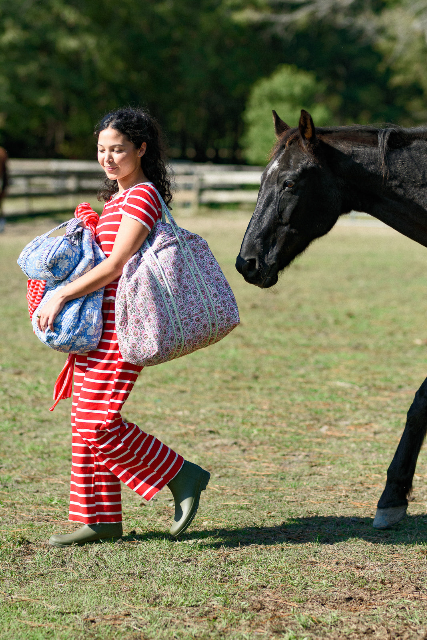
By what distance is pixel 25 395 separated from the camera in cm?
1062

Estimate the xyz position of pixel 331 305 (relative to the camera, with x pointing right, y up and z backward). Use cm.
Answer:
(164, 20, -1828)

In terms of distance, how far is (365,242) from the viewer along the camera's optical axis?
3334cm

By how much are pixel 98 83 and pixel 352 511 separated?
233ft

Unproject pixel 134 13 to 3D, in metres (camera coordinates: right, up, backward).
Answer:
(-4.40, 17.02, -73.06)

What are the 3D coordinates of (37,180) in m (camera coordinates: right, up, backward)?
(-6.51, 5.17, -48.72)

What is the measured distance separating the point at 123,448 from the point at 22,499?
1485 mm

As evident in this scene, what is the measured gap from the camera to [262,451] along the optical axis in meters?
8.59

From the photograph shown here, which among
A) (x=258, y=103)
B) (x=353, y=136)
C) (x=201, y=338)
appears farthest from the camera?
(x=258, y=103)

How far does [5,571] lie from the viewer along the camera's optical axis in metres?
5.37

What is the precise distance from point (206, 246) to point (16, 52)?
203ft

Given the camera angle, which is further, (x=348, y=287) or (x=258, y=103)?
(x=258, y=103)

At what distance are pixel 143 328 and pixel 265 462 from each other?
10.3 feet

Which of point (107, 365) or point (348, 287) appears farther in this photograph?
point (348, 287)

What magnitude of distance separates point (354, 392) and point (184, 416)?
1.91 metres

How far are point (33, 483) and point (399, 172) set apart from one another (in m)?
2.72

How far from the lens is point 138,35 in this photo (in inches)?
3049

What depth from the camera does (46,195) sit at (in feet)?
150

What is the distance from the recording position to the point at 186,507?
5.95 m

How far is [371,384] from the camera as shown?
1156cm

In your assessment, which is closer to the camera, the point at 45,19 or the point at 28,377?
the point at 28,377

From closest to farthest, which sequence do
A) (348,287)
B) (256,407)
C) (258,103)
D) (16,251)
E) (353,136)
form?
(353,136) < (256,407) < (348,287) < (16,251) < (258,103)

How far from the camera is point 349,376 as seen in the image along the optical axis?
12031 millimetres
